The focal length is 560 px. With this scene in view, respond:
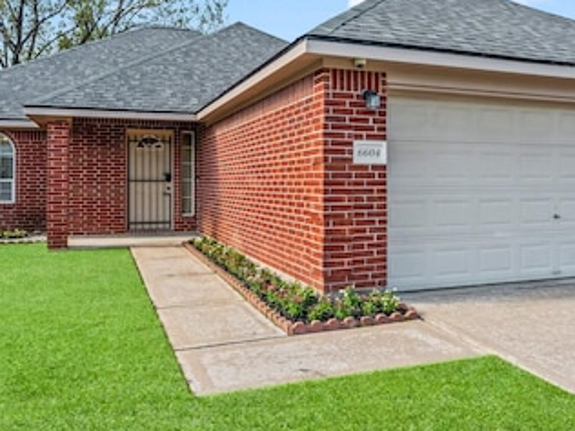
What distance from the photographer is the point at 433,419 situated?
317 centimetres

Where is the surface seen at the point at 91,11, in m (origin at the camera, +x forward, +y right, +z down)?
(26.33, -9.40, -9.82)

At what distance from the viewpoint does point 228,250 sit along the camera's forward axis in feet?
29.8

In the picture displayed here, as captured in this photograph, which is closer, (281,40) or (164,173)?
(164,173)

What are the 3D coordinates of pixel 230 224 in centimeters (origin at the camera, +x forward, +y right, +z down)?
(943, -96, 13)

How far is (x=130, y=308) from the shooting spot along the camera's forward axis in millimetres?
5766

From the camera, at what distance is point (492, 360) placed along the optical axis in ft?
13.4

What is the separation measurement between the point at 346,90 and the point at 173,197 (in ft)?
25.2

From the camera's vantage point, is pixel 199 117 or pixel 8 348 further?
pixel 199 117

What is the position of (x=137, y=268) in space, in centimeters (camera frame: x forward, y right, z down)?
(826, -219, 75)

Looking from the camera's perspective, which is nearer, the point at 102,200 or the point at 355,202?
the point at 355,202

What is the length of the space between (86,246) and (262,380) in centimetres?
771

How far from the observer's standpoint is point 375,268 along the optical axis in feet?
19.3

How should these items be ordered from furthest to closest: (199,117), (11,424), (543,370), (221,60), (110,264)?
1. (221,60)
2. (199,117)
3. (110,264)
4. (543,370)
5. (11,424)

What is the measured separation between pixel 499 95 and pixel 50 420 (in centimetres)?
549

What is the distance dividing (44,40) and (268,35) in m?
16.1

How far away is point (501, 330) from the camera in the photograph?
4.89 m

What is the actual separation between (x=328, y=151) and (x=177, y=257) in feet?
15.3

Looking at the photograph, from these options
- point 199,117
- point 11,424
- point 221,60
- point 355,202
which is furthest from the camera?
point 221,60

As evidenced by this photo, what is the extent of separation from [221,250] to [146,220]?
402 centimetres

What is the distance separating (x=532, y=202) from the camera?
22.2ft

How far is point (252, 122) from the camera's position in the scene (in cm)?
810

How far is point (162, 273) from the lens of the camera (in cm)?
784
